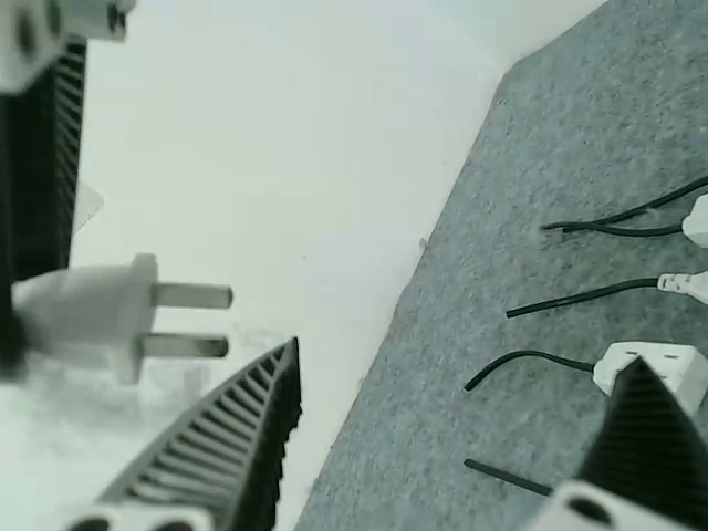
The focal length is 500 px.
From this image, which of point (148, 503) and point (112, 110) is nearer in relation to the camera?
point (148, 503)

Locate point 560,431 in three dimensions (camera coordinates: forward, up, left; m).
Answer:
(0.290, -0.097, -0.121)

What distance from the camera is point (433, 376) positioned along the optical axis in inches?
17.17

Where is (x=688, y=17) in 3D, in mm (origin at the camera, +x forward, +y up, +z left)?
(397, 198, -271)

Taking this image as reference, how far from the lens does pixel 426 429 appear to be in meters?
0.400

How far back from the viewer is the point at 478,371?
1.262 ft

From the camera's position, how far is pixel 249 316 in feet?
1.675

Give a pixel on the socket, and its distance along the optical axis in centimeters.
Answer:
(678, 368), 23.1 centimeters

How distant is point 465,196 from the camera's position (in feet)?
1.917

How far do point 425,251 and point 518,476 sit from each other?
329 millimetres

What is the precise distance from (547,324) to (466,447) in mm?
102

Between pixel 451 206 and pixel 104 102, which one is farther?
pixel 451 206

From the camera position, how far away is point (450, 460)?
1.168 feet

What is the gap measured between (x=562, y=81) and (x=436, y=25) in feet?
0.607

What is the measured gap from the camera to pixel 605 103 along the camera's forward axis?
437 mm

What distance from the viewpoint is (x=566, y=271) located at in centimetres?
36.0

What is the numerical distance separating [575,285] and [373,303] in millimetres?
258

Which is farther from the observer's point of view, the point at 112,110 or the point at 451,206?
the point at 451,206
